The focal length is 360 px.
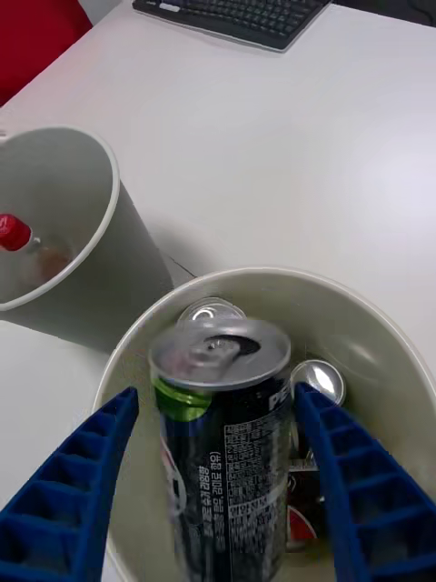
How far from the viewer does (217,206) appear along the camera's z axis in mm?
556

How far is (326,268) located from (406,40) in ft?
1.527

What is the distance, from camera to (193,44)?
29.36 inches

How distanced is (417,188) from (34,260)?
1.654 ft

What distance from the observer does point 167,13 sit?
79.7cm

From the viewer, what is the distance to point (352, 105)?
58.1 centimetres

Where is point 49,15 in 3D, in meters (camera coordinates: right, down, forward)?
(-0.376, -0.636, 0.805)

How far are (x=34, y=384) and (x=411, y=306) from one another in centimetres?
51.2

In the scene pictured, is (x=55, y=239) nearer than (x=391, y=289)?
Yes

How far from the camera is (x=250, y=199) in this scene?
550 millimetres

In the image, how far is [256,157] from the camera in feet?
1.905

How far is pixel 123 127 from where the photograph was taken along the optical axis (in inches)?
26.92

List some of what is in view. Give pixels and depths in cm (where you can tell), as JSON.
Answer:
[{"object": "can", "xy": [222, 436]}, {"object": "green bin", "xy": [364, 309], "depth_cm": 22.6}, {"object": "keyboard", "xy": [236, 14], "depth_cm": 72.9}, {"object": "bottle", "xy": [14, 232], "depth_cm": 34.5}, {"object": "gray bin", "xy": [91, 274], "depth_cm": 30.8}]

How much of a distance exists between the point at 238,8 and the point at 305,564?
0.923 m

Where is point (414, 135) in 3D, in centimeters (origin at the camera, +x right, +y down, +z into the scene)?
(30.2, -23.9, 53.2)

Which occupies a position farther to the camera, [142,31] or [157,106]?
[142,31]

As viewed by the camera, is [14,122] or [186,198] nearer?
[186,198]

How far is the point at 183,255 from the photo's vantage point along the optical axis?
1.753 feet
